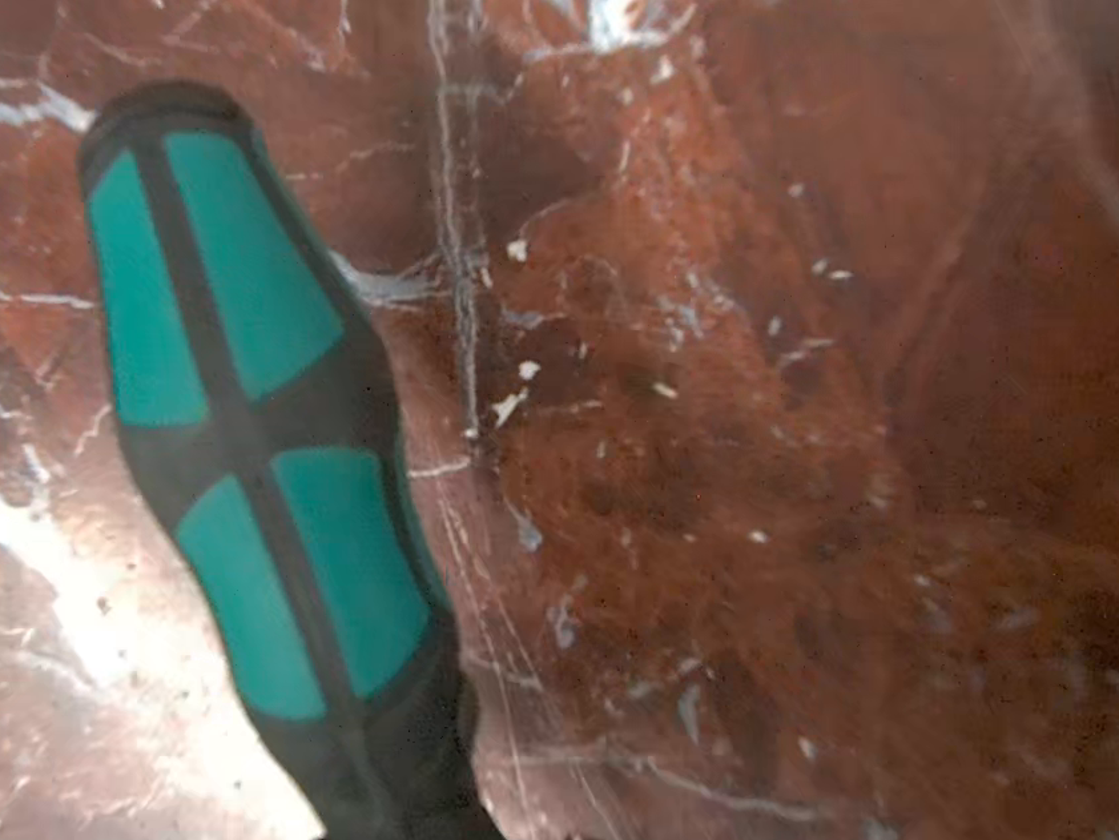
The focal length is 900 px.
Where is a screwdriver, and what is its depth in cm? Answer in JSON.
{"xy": [260, 431], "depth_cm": 7.9}
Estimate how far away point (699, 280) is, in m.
0.122
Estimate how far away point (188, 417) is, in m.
0.079
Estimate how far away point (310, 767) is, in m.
0.080
